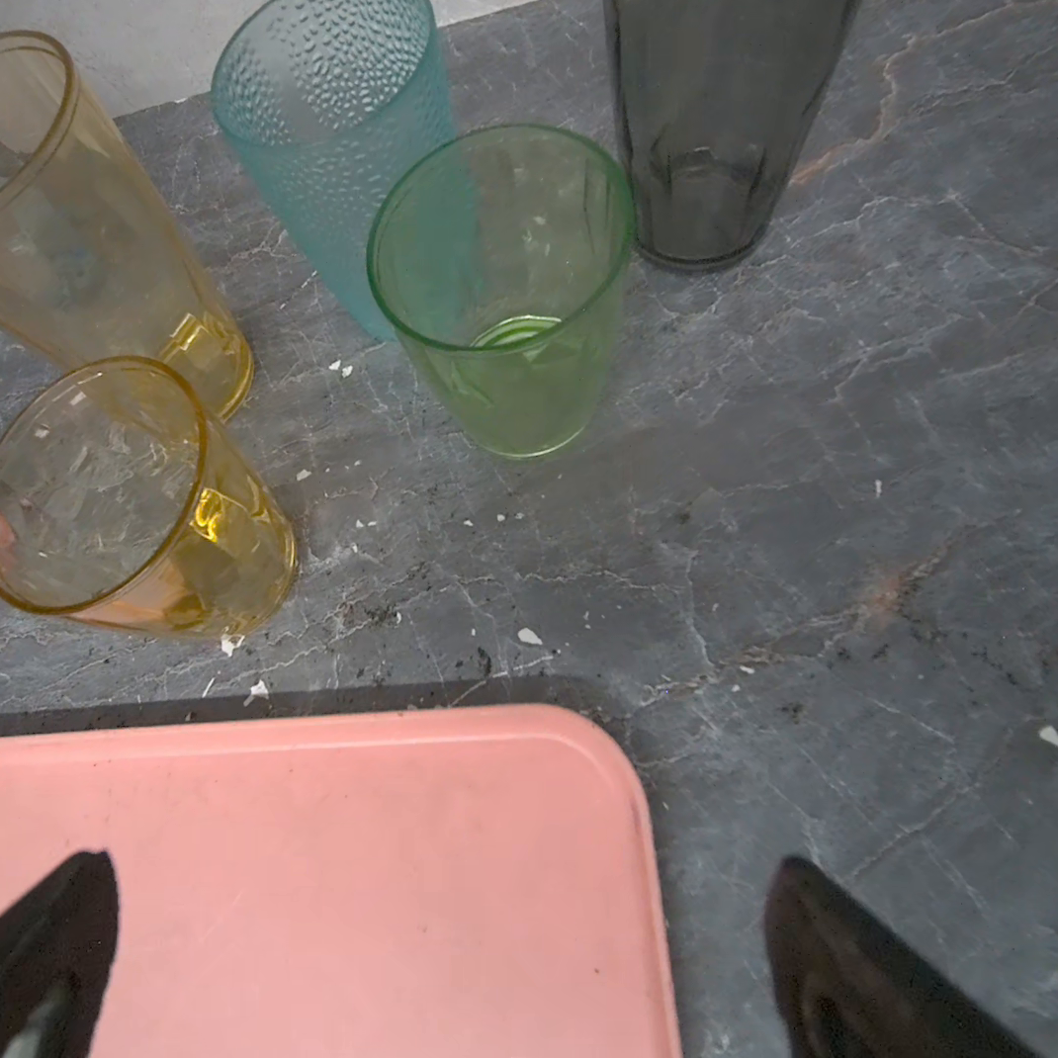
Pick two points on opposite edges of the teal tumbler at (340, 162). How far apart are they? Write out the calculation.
Actual span: about 7.0 cm
Endpoints: (271, 208), (448, 92)
Span in the image = sqrt((448 - 271)^2 + (208 - 92)^2) = 212 px
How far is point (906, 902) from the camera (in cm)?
19.6
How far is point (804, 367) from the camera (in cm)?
26.2
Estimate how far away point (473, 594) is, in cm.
26.1
